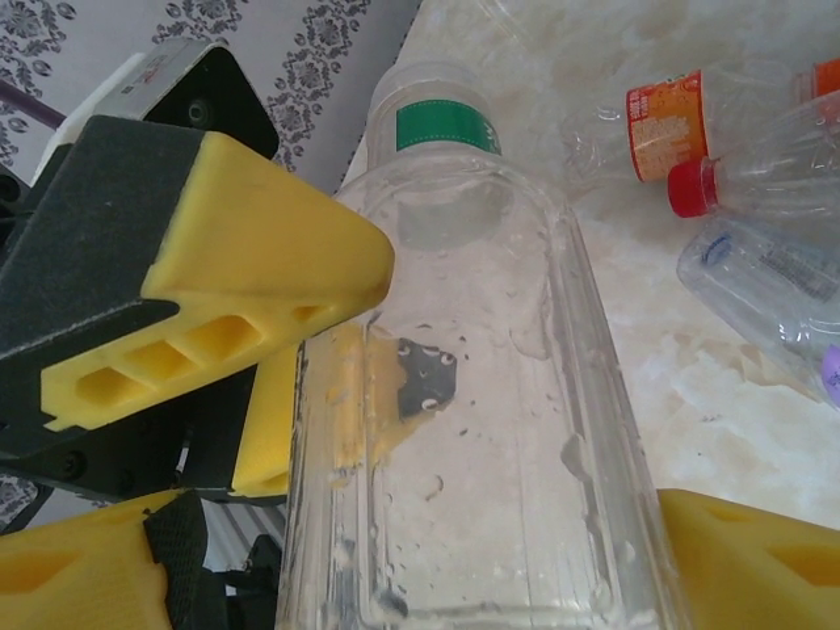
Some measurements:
Imagine wiping the image blank with a sideways stroke beginning at the right border. Does the orange label near (666, 131) vanish ahead of the centre point?
yes

To put the orange label near (666, 131) dead centre, is aiming the camera a bit more to the left the correct fix?
no

